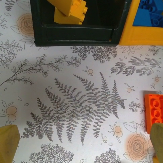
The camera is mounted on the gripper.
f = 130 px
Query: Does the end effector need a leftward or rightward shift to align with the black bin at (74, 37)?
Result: Going by the photo, left.
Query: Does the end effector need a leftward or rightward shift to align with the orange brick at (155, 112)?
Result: Going by the photo, right.
